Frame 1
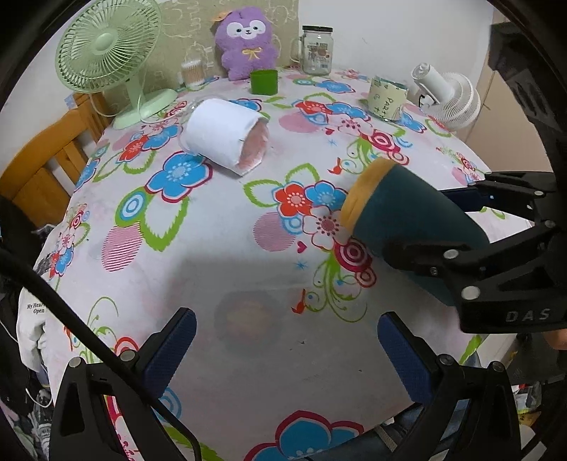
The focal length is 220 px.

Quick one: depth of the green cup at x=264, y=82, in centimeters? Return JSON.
{"answer_cm": 31}
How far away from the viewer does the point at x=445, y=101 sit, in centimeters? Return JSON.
{"answer_cm": 49}
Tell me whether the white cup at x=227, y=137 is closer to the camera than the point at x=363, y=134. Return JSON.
{"answer": true}
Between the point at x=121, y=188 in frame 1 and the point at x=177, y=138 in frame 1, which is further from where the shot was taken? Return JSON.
{"answer": "point at x=177, y=138 in frame 1"}
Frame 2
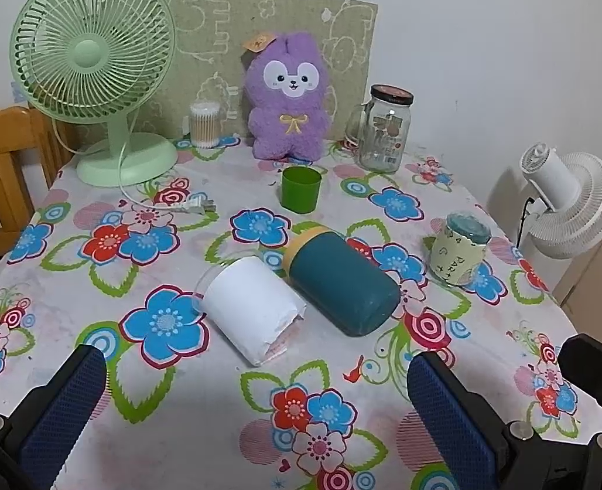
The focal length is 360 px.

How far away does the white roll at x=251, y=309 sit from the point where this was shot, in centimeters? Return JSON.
{"answer_cm": 27}
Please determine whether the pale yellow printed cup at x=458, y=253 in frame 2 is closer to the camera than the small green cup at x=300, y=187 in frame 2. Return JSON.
{"answer": true}
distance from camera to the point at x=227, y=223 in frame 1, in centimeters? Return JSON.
{"answer_cm": 18}
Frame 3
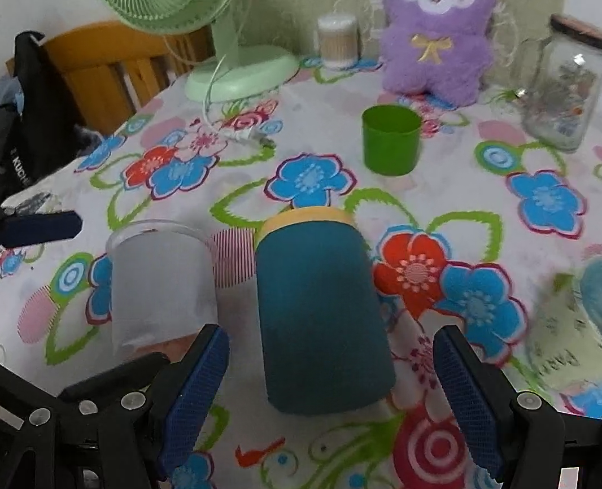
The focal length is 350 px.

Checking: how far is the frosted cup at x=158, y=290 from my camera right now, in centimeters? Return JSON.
{"answer_cm": 18}
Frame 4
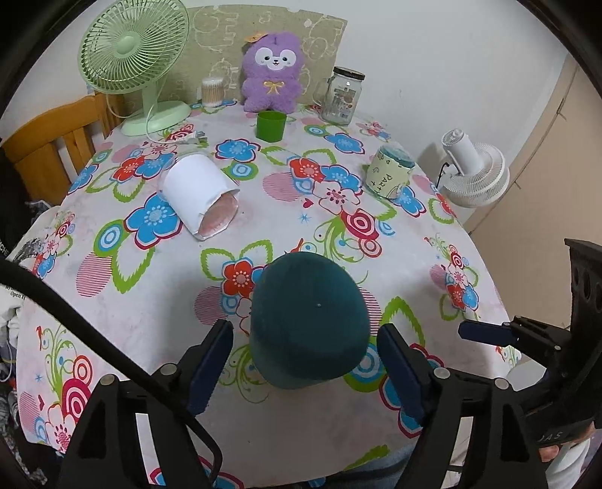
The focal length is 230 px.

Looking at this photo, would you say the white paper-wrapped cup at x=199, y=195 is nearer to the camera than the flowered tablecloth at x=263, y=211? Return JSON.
{"answer": true}
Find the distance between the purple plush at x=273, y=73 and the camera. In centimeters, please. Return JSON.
{"answer_cm": 38}
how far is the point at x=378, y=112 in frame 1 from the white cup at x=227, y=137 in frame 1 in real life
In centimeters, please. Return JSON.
{"answer_cm": 26}
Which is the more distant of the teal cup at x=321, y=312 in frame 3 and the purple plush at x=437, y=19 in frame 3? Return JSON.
{"answer": "purple plush"}
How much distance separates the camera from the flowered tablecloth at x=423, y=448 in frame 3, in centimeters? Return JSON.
{"answer_cm": 16}
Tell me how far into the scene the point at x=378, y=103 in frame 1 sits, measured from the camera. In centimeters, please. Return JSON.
{"answer_cm": 27}
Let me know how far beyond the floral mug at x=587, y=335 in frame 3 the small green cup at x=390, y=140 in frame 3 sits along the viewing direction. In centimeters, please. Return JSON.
{"answer_cm": 15}
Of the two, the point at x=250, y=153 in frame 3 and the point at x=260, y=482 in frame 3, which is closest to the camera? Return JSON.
{"answer": "point at x=260, y=482 in frame 3"}
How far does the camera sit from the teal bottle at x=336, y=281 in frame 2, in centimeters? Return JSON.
{"answer_cm": 33}
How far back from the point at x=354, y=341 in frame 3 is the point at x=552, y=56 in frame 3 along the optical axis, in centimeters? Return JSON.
{"answer_cm": 8}
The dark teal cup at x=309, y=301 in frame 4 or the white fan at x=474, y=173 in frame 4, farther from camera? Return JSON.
{"answer": "white fan"}
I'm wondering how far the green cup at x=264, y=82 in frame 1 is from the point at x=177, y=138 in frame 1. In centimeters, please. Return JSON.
{"answer_cm": 19}
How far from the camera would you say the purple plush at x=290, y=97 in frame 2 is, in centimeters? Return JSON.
{"answer_cm": 54}
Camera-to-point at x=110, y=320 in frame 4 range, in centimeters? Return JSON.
{"answer_cm": 16}
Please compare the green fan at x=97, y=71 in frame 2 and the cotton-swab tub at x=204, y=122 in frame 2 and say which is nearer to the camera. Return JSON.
{"answer": "green fan"}
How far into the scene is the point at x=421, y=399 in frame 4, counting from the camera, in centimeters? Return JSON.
{"answer_cm": 6}
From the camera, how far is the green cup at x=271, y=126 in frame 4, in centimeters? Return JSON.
{"answer_cm": 34}
